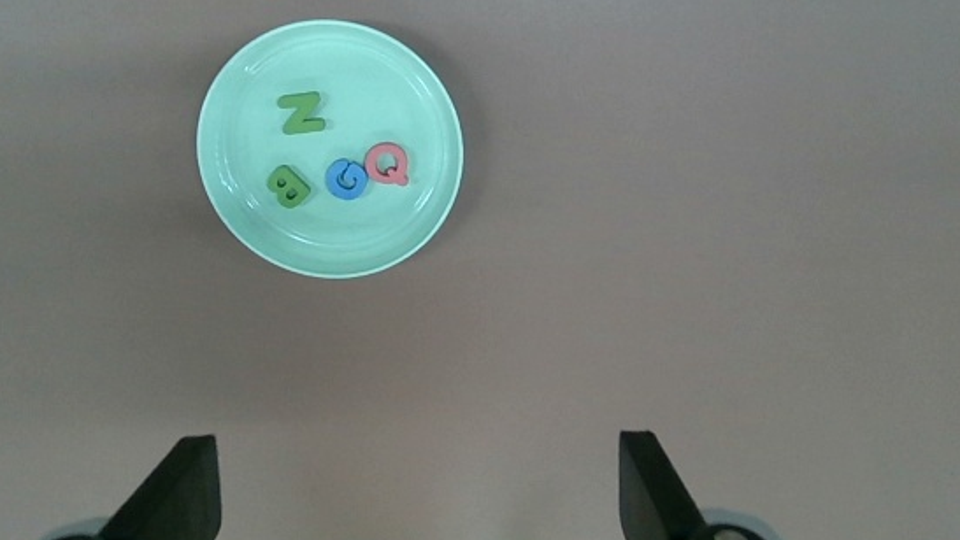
The distance from the camera to the mint green plate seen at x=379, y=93 is 51.8cm.
To center the mint green plate on the tool axis, the gripper moves 4.9cm left and 9.7cm up.
